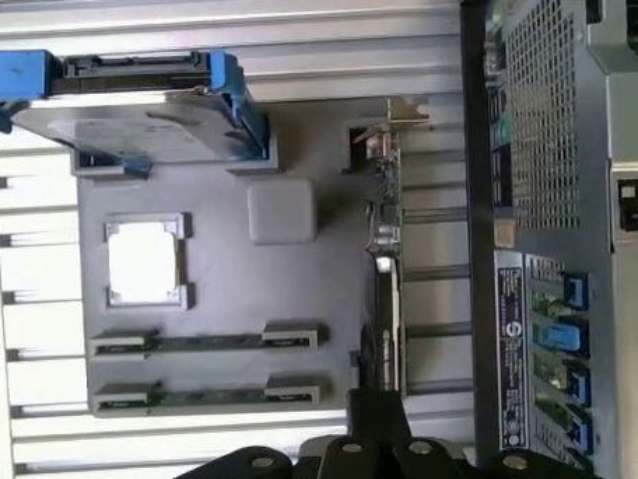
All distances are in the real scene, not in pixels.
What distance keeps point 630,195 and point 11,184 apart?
0.376 metres

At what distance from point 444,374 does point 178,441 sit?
0.618 feet

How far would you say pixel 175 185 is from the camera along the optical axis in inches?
14.64

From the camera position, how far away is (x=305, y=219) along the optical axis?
0.766ft

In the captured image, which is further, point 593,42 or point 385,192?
point 385,192

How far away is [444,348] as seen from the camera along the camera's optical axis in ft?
1.229

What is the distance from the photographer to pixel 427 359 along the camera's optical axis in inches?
14.78

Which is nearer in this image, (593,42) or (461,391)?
(593,42)

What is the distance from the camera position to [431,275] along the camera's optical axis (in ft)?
1.229

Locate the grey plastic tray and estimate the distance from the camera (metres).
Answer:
[321,301], 0.370 metres

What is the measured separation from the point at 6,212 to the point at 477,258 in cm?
32.4

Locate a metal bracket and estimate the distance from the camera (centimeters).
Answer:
[407, 109], 25.1 centimeters

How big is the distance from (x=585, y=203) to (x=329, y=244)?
179 millimetres

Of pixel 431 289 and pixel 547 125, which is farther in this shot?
pixel 431 289

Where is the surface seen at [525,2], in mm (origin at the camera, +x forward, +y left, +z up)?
(281, -107, 123)

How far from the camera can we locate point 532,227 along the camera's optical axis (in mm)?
289

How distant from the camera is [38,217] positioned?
1.253ft

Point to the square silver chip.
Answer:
(144,261)

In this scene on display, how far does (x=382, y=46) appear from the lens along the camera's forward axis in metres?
0.373

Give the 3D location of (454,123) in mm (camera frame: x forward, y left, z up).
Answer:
(372, -92, 78)
